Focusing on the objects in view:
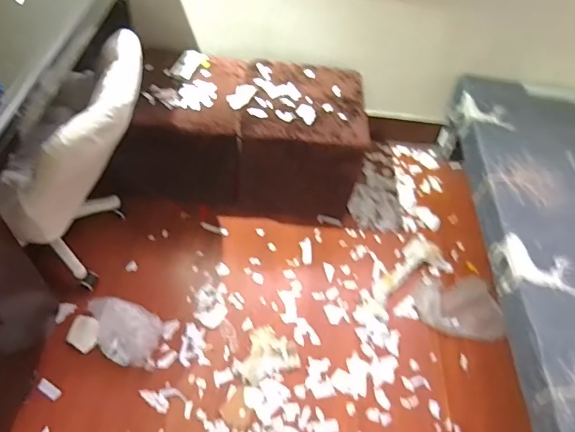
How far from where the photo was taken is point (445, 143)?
1.878m

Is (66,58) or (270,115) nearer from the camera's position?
(66,58)

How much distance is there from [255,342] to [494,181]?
0.861 metres

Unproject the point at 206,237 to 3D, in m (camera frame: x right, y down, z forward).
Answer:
(-0.285, 0.075, 1.577)

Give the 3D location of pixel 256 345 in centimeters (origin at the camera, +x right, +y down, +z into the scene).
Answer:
(-9.2, 38.7, 132.5)

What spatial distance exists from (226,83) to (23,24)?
24.93 inches

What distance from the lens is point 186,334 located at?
4.384 feet

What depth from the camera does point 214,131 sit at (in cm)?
138.3

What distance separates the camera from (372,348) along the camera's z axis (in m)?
1.351

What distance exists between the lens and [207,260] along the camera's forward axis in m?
1.485

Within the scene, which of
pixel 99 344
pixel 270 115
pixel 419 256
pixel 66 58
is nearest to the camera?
pixel 66 58

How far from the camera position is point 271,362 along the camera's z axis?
1293mm

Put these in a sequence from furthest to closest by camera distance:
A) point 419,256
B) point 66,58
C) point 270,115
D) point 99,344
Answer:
point 419,256 → point 270,115 → point 99,344 → point 66,58

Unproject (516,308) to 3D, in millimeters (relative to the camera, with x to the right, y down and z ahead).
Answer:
(576, 232, 1129)

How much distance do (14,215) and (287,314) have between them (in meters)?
0.801

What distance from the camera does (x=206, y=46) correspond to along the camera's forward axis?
1.648 m

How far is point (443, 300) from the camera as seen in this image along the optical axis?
1414 millimetres

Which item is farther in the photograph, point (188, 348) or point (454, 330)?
point (454, 330)

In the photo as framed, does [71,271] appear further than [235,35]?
No

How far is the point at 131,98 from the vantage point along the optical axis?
1042 millimetres

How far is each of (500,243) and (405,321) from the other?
0.377 m

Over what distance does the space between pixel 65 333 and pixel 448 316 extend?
1.165 m

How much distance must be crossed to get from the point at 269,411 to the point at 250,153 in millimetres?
771
